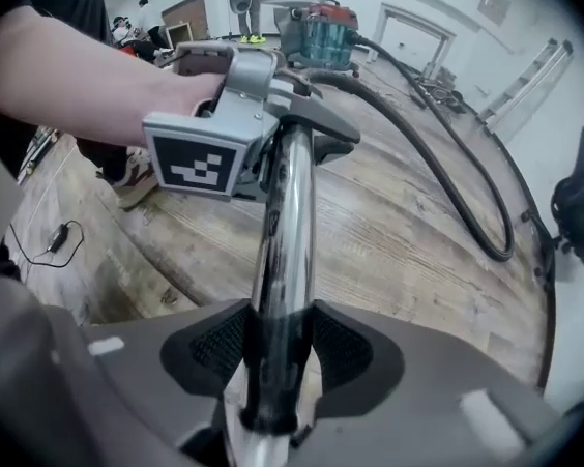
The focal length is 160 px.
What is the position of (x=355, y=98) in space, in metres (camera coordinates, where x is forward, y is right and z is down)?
(0.575, 0.311, -0.632)

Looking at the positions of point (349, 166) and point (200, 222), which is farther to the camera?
point (349, 166)

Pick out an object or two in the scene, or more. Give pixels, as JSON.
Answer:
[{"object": "black vacuum cleaner hose", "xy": [436, 166]}]

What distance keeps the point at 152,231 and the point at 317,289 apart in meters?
0.371

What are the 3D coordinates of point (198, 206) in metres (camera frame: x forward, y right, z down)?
(0.312, -0.207, -0.059)

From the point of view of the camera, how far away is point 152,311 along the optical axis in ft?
0.731

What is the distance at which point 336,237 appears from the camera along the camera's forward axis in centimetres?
31.1

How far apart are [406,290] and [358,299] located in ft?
0.379

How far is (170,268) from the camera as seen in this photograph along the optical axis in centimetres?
25.8

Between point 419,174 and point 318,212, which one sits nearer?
point 318,212

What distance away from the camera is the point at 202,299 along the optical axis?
24.5cm

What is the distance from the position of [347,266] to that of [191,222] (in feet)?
1.088

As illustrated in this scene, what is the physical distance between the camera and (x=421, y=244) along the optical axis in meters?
0.323

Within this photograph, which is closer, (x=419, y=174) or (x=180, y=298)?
(x=180, y=298)

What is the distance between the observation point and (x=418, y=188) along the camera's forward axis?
1.280 feet

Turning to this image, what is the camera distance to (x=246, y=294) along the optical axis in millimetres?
257

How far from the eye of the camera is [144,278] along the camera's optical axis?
0.243 m

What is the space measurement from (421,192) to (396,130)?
0.310 m
